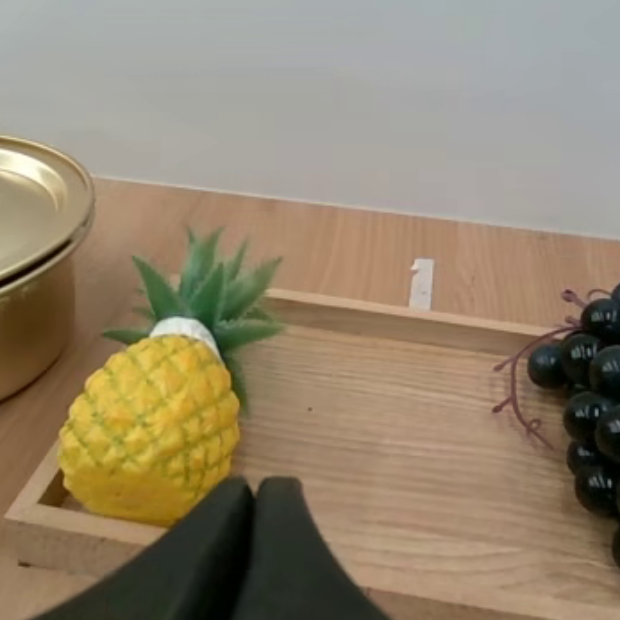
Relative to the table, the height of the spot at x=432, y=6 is 136 millimeters.
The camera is 220 millimeters above the table.
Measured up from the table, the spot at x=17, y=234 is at 70 millimeters.
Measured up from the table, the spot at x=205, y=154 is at 27 millimeters.
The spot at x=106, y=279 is 0 millimeters above the table.
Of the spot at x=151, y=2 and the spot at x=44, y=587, the spot at x=151, y=2 is higher.
